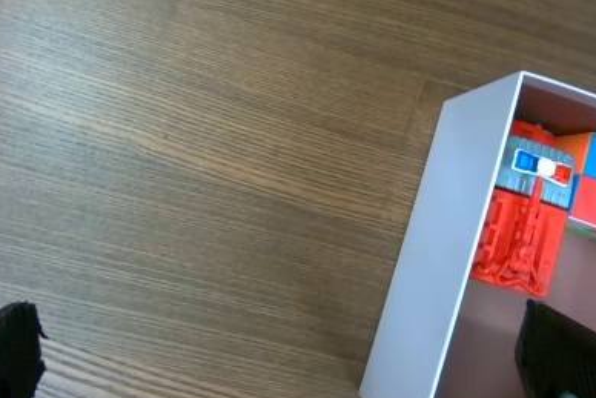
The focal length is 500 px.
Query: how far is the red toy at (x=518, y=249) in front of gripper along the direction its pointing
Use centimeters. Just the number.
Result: 12.9
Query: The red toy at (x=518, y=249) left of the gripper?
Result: nope
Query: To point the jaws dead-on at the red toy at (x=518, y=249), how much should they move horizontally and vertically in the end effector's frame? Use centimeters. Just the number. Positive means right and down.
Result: [11.8, 7.9]
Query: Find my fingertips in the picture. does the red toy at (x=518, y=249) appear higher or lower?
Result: higher
